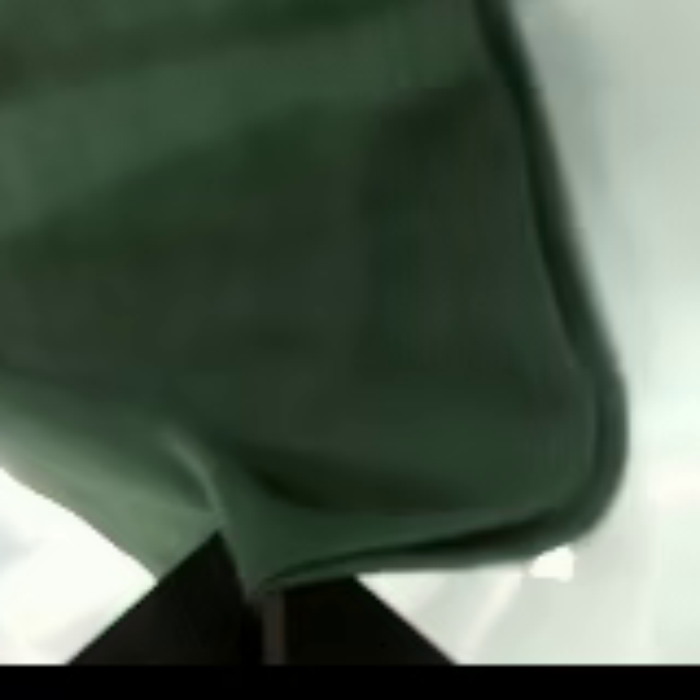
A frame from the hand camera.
Q1. Which one's nearer, pixel (566, 627) or pixel (514, 129)?
A1. pixel (514, 129)

Q2. What's the depth of pixel (605, 19) in this frame? Answer in meters. Digits only.
A2. 0.172

Q3. Could you check if pixel (597, 190) is closer to the camera than 0.45 metres? True or false?
A3. True

Q4. Report the depth value at pixel (693, 417). Answer in meters. Digits only.
A4. 0.196

Q5. Is the separation between pixel (645, 605) and the camera under 0.09 metres? True or false?
A5. False

Q6. Camera-to-pixel (553, 610) range? Answer in meters. Digits only.
A6. 0.241

